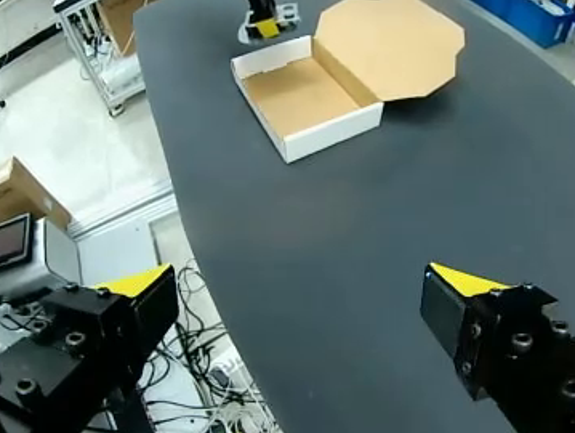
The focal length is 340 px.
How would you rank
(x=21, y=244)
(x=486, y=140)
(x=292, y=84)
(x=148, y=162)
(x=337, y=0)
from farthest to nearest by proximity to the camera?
(x=148, y=162), (x=21, y=244), (x=337, y=0), (x=292, y=84), (x=486, y=140)

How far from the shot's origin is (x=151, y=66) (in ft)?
1.857

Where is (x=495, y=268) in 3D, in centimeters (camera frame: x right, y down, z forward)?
(22.3, 6.6, 31.5)

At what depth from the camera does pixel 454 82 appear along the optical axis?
0.461 metres

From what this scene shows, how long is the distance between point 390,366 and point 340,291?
9.2 centimetres

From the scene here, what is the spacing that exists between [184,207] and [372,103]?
27.9 centimetres

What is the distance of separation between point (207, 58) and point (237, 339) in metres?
0.478

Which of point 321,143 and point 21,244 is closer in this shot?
point 321,143

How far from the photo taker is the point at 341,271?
1.121 ft

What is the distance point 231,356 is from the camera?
0.984 meters

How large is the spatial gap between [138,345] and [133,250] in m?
1.188

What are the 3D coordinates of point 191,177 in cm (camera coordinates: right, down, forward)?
(-12.4, -4.8, 42.1)

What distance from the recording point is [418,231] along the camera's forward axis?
351mm

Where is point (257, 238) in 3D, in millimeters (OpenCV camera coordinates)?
(-33, 24, 371)

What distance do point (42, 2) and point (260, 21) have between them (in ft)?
11.147

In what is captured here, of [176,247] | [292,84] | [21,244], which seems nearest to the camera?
[292,84]

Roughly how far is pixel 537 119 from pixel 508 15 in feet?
7.185

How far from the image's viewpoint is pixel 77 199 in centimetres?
138.9

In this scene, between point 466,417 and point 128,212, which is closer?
point 466,417

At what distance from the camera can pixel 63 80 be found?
6.438ft

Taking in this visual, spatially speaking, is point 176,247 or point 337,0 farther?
point 176,247

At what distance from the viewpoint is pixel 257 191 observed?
0.401 meters

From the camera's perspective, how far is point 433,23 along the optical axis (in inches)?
16.28
